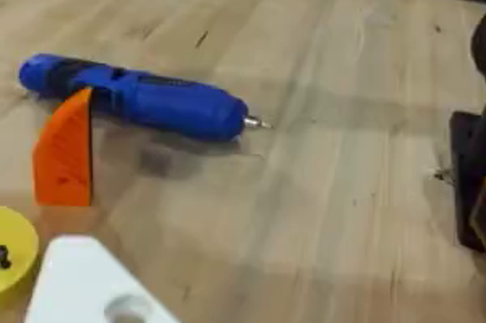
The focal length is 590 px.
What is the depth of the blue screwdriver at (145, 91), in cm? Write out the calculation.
True size ≈ 4.4 cm
Opposite edges: (138, 123), (150, 73)
Size in pixels = √((150 - 138)² + (123 - 73)²) = 51 px
Depth = focal length · true size / size in pixels = 590 · 4.4 / 51 = 50.9 cm
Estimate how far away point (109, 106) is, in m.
0.51
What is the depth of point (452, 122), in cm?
56.8
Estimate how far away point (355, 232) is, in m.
0.43
